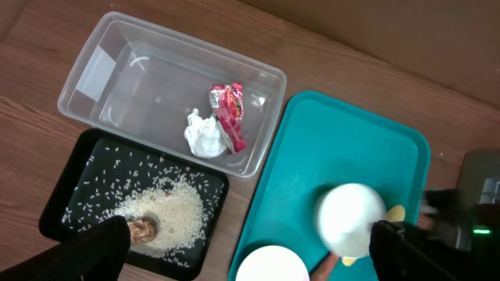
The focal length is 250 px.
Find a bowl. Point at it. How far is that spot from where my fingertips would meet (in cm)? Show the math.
Where the fingertips would meet: pixel (248, 230), depth ≈ 9.5 cm
Bowl: pixel (349, 206), depth ≈ 43.5 cm
Ahead = object depth − fingertip depth = 43.5 − 9.5 = 34.0 cm
Right of the fingertips ≈ 17.0 cm
Down from the fingertips ≈ 7.9 cm
Straight-line distance = √(ahead² + right² + down²) = √(34.0² + 17.0² + 7.9²) = 38.8 cm
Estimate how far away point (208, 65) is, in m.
0.472
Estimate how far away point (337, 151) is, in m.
0.503
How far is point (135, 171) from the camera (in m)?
0.461
